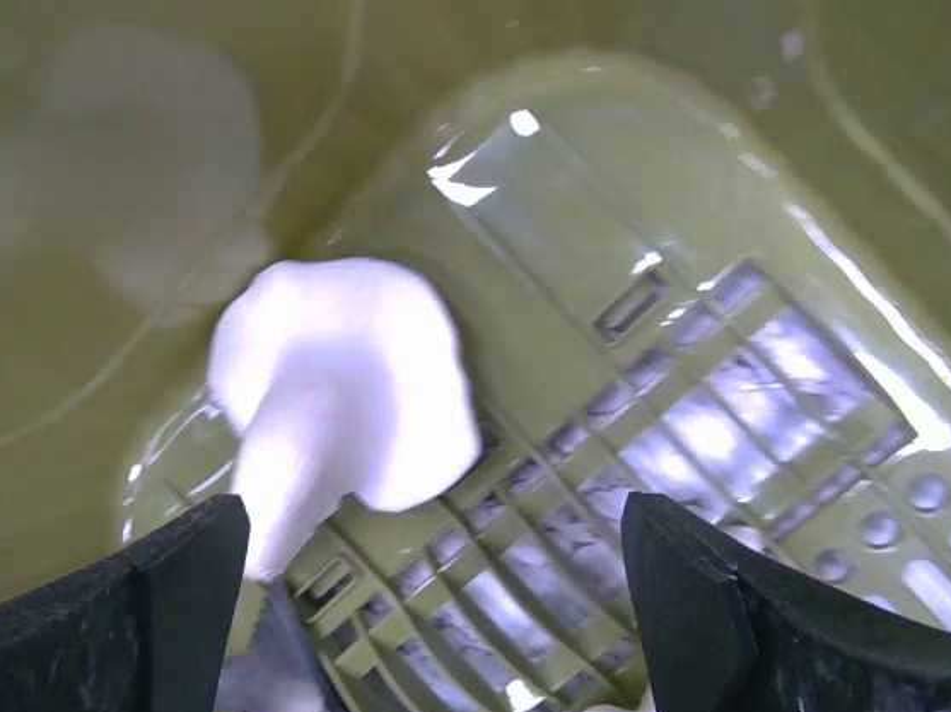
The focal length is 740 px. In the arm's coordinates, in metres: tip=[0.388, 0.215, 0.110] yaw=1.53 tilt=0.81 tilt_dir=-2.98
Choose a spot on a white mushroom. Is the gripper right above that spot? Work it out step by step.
White mushroom: at (335, 367)
Spot straight below the gripper: (492, 456)
Error right in the image: about -0.040 m
Error up in the image: about 0.026 m
Image right, in the arm's axes = (cos(yaw), sin(yaw)) = (cos(1.53), sin(1.53)) = (0.041, 0.999)
Image up, in the arm's axes = (-sin(yaw), cos(yaw)) = (-0.999, 0.041)
Move = error right * image right + error up * image up = -0.040 * (0.041, 0.999) + 0.026 * (-0.999, 0.041) = (-0.028, -0.039) m
Target = tip + move = (0.388, 0.215) + (-0.028, -0.039) = (0.360, 0.176) m
Distance to move = sqrt((-0.028)^2 + (-0.039)^2) = 0.048 m
Lined up (within 0.02 m)? 0.048 >= 0.02, so no
